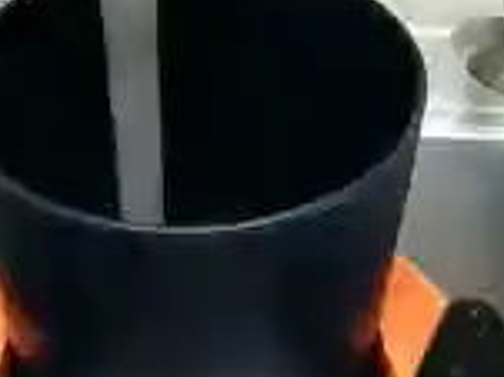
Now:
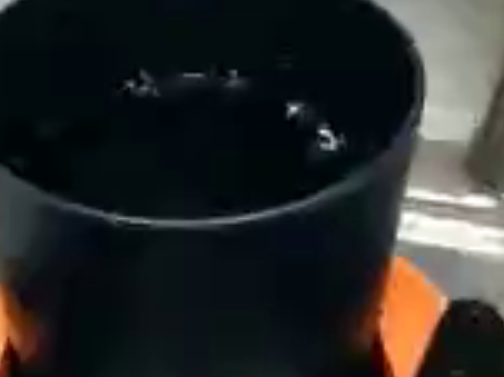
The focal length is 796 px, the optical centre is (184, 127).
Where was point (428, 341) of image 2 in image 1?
on the gripper
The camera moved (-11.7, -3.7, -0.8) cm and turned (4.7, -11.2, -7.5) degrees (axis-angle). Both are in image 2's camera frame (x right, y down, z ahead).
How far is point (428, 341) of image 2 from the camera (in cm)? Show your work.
Same point in image 1: it moves with the camera, so can't triangulate
Estimated depth ≈ 14.1 cm
